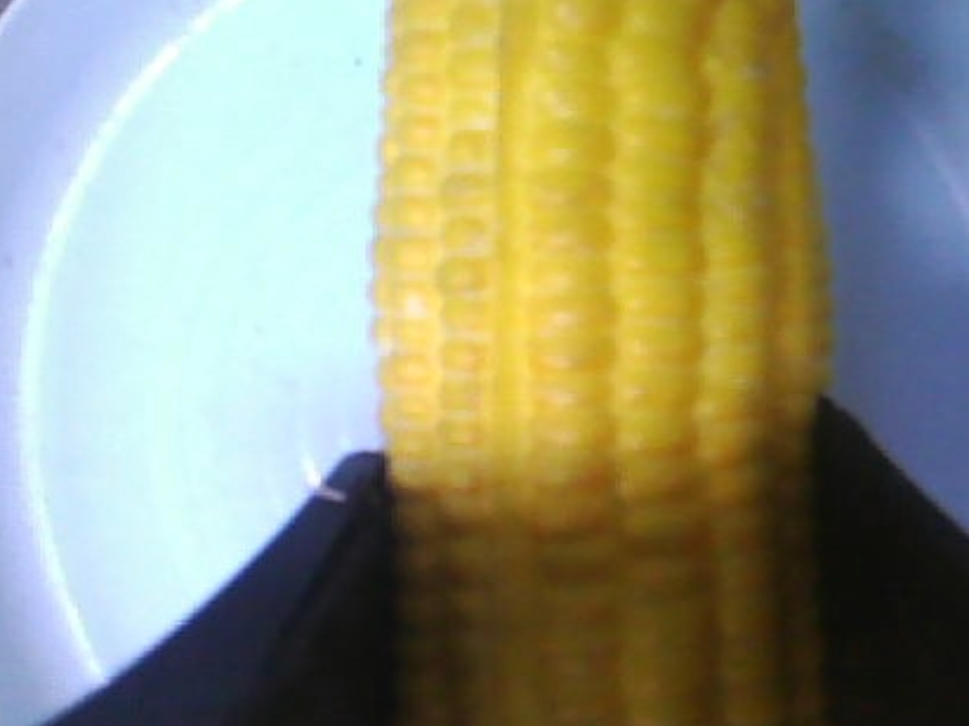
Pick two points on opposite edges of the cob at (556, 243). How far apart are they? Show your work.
Real size: about 4.4 cm
Endpoints: (377, 246), (824, 240)
Apparent size = sqrt((824 - 377)^2 + (246 - 240)^2) = 447 px
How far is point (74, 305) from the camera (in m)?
0.190
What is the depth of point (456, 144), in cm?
10.9
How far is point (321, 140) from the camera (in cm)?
18.4
